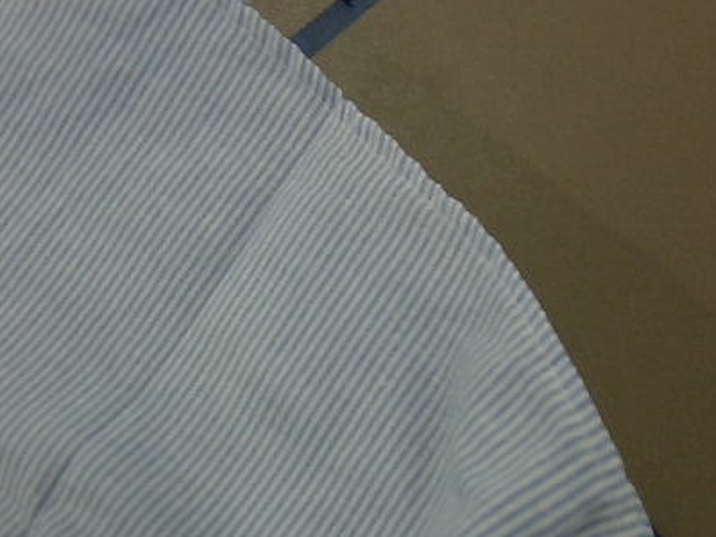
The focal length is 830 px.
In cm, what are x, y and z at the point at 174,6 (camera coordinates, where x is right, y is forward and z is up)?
(-4.8, 21.9, 6.8)

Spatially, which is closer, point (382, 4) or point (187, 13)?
point (187, 13)

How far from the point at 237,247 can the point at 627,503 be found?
0.108 m

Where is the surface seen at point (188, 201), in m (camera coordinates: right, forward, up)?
(-0.043, 0.211, 0.017)

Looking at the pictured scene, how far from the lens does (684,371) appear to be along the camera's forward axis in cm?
19.1

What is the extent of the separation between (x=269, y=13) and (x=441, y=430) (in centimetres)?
13.9

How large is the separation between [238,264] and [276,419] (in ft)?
0.134

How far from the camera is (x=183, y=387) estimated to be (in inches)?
7.75

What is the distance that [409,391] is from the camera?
7.29 inches

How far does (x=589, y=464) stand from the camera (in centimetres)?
15.6

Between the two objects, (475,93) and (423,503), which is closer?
(423,503)

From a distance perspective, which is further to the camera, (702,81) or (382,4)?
(382,4)

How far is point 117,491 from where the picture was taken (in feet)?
0.613

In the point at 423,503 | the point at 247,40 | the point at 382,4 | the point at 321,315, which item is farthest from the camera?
the point at 382,4

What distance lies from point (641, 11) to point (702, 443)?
4.66 inches

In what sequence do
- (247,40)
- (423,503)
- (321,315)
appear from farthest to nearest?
(247,40) > (321,315) > (423,503)

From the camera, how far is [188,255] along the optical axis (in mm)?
207

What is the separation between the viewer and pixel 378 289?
0.195m

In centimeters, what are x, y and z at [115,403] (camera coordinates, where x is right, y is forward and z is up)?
(-5.8, 19.7, -3.3)

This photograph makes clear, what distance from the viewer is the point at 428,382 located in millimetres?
185

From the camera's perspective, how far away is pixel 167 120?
21.7cm

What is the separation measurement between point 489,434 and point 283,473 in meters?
0.049

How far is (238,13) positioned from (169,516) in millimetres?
127
